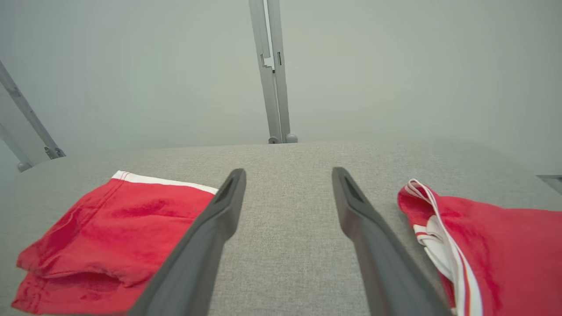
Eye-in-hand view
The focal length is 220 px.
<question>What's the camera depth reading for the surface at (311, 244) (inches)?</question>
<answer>9.1 inches.</answer>
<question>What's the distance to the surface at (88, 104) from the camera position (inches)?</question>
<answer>27.4 inches.</answer>
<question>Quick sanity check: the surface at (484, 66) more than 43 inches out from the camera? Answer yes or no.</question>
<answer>No.</answer>
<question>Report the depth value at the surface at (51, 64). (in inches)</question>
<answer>24.5 inches.</answer>
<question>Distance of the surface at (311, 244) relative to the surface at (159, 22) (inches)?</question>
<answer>25.2 inches.</answer>
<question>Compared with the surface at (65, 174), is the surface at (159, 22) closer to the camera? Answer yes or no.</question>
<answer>No.</answer>
